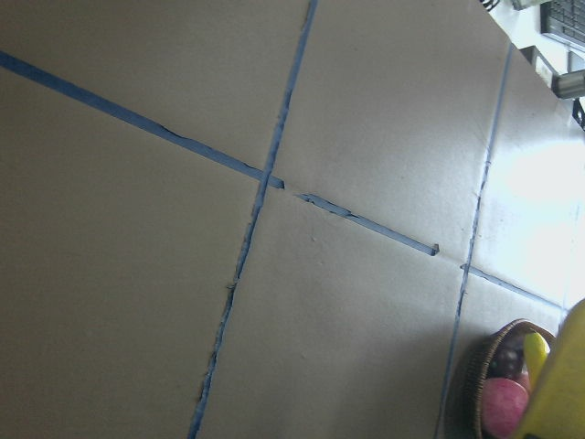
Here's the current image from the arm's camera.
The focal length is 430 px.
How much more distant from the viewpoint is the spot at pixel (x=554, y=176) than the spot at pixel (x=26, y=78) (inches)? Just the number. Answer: 26.8
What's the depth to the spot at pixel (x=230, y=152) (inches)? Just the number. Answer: 16.3
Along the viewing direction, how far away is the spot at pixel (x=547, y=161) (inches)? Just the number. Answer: 37.6
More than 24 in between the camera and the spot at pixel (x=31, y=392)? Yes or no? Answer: no
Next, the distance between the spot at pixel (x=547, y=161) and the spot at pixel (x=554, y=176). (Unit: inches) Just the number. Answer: 2.0
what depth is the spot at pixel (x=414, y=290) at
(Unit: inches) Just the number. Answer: 24.4
